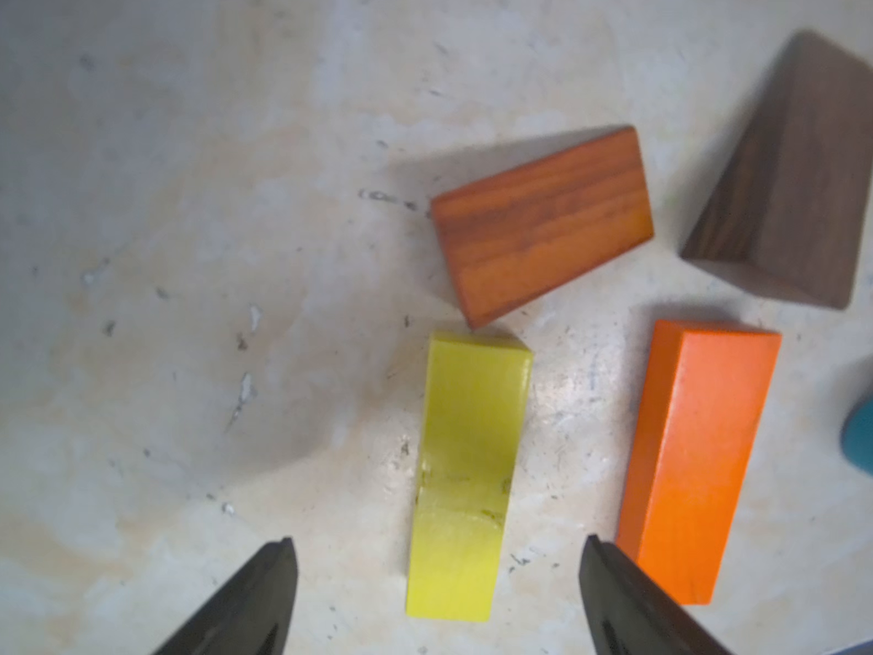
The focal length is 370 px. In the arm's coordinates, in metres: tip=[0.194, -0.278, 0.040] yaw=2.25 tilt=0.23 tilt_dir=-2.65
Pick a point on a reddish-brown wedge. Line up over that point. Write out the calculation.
Reddish-brown wedge: at (540, 224)
Spot straight below the gripper: (426, 524)
Error right in the picture ≈ 0.028 m
Error up in the picture ≈ 0.076 m
Picture right, in the arm's axes = (cos(yaw), sin(yaw)) = (cos(2.25), sin(2.25)) = (-0.628, 0.778)
Picture up, in the arm's axes = (-sin(yaw), cos(yaw)) = (-0.778, -0.628)
Move = error right × picture right + error up × picture up = 0.028 × (-0.628, 0.778) + 0.076 × (-0.778, -0.628) = (-0.077, -0.026) m
New position = tip + move = (0.194, -0.278) + (-0.077, -0.026) = (0.117, -0.304) m
Distance to move = √((-0.077)² + (-0.026)²) = 0.081 m
Already lined up (within 0.02 m)? 0.081 ≥ 0.02, so no
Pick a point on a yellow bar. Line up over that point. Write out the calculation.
Yellow bar: at (467, 474)
Spot straight below the gripper: (426, 524)
Error right in the picture ≈ 0.012 m
Error up in the picture ≈ 0.015 m
Picture right, in the arm's axes = (cos(yaw), sin(yaw)) = (cos(2.25), sin(2.25)) = (-0.628, 0.778)
Picture up, in the arm's axes = (-sin(yaw), cos(yaw)) = (-0.778, -0.628)
Move = error right × picture right + error up × picture up = 0.012 × (-0.628, 0.778) + 0.015 × (-0.778, -0.628) = (-0.019, 0.000) m
New position = tip + move = (0.194, -0.278) + (-0.019, 0.000) = (0.175, -0.278) m
Distance to move = √((-0.019)² + 0.000²) = 0.019 m
Already lined up (within 0.02 m)? 0.019 < 0.02, so yes
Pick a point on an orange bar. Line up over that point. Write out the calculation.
Orange bar: at (698, 457)
Spot straight below the gripper: (426, 524)
Error right in the picture ≈ 0.079 m
Error up in the picture ≈ 0.016 m
Picture right, in the arm's axes = (cos(yaw), sin(yaw)) = (cos(2.25), sin(2.25)) = (-0.628, 0.778)
Picture up, in the arm's axes = (-sin(yaw), cos(yaw)) = (-0.778, -0.628)
Move = error right × picture right + error up × picture up = 0.079 × (-0.628, 0.778) + 0.016 × (-0.778, -0.628) = (-0.062, 0.051) m
New position = tip + move = (0.194, -0.278) + (-0.062, 0.051) = (0.132, -0.227) m
Distance to move = √((-0.062)² + 0.051²) = 0.080 m
Already lined up (within 0.02 m)? 0.080 ≥ 0.02, so no
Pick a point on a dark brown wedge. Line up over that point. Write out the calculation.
Dark brown wedge: at (802, 175)
Spot straight below the gripper: (426, 524)
Error right in the picture ≈ 0.092 m
Error up in the picture ≈ 0.087 m
Picture right, in the arm's axes = (cos(yaw), sin(yaw)) = (cos(2.25), sin(2.25)) = (-0.628, 0.778)
Picture up, in the arm's axes = (-sin(yaw), cos(yaw)) = (-0.778, -0.628)
Move = error right × picture right + error up × picture up = 0.092 × (-0.628, 0.778) + 0.087 × (-0.778, -0.628) = (-0.125, 0.017) m
New position = tip + move = (0.194, -0.278) + (-0.125, 0.017) = (0.069, -0.261) m
Distance to move = √((-0.125)² + 0.017²) = 0.126 m
Already lined up (within 0.02 m)? 0.126 ≥ 0.02, so no
